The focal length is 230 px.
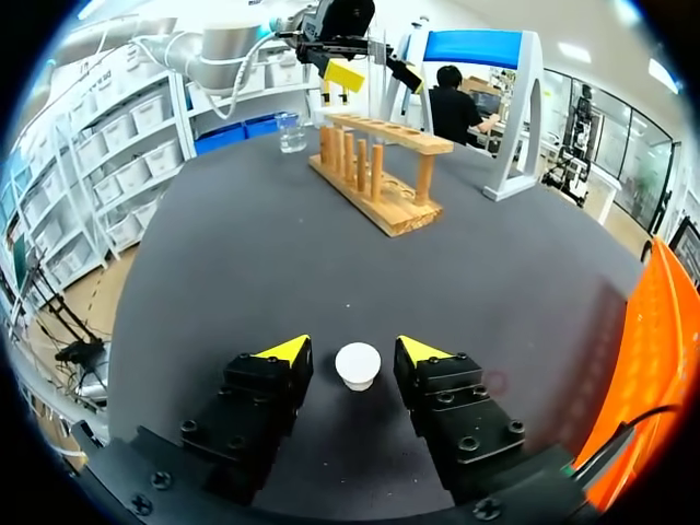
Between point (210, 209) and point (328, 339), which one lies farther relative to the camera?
point (210, 209)

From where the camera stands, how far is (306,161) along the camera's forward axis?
1.294ft

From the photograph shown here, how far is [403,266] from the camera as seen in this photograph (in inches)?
7.27

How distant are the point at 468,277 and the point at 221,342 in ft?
0.639

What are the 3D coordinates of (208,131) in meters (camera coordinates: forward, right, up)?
(1.693, -1.437, 1.216)

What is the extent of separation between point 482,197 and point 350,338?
0.263m

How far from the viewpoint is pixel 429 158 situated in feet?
0.610

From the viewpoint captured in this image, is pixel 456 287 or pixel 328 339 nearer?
pixel 328 339

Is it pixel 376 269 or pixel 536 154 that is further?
pixel 536 154

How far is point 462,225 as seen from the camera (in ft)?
0.740

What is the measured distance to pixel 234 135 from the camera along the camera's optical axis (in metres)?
1.418

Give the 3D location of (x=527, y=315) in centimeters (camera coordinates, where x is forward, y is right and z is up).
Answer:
(13.7, 13.4, -4.6)

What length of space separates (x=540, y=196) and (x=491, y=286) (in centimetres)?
27.8

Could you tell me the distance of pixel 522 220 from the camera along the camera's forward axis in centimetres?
23.4

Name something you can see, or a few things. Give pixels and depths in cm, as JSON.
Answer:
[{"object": "small white stopper", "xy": [358, 364], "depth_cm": 10.0}]

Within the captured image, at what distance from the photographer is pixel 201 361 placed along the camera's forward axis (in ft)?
0.399

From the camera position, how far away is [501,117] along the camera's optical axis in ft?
4.858

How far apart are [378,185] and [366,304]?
0.406 feet
